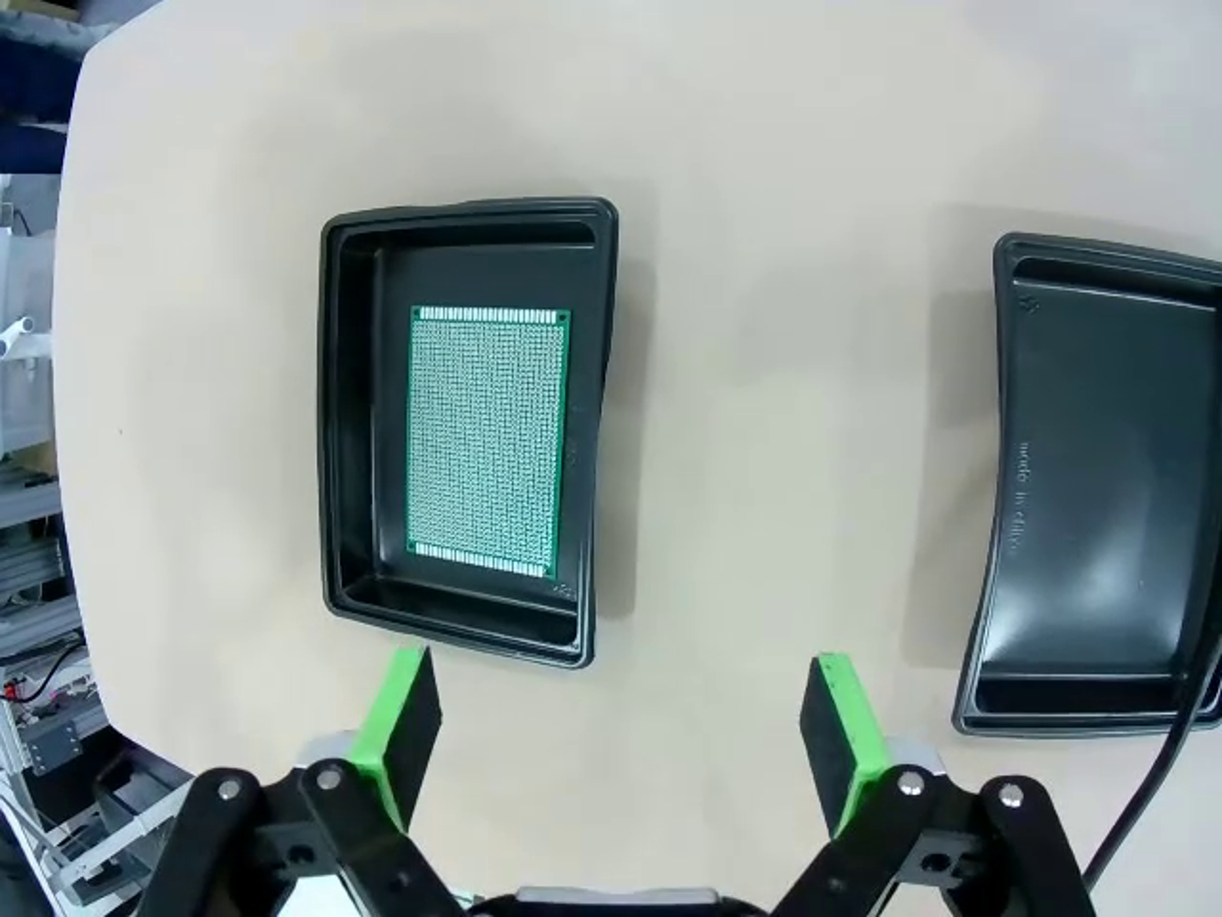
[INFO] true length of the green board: 11.9 cm
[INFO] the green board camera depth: 30.4 cm
